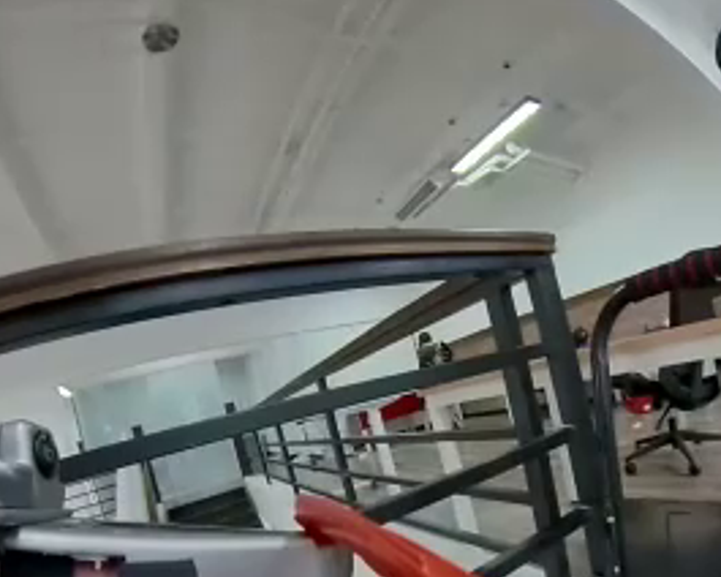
<question>is the surface at (322, 80) more distant from the lens than the surface at (695, 450)
Write 1 for yes and 0 for no.</question>
<answer>1</answer>
<question>Quick one: depth of the surface at (85, 360)? Give it in meters.</question>
<answer>5.5 m</answer>
<question>How far apart, point to point, are the surface at (300, 366) and the surface at (85, 360)? Give it in meters.</question>
<answer>3.3 m</answer>
<question>what's the real distance the surface at (442, 243) to the surface at (322, 80)
Give it in meters.</question>
<answer>3.4 m</answer>
<question>For the surface at (542, 69) and the surface at (442, 243), whose distance to the camera is larger?</question>
<answer>the surface at (542, 69)</answer>
<question>Give me the depth of the surface at (300, 366). Give it in meters.</question>
<answer>6.8 m</answer>
<question>Estimate depth: the surface at (186, 387). Give it in meters.</question>
<answer>6.2 m</answer>
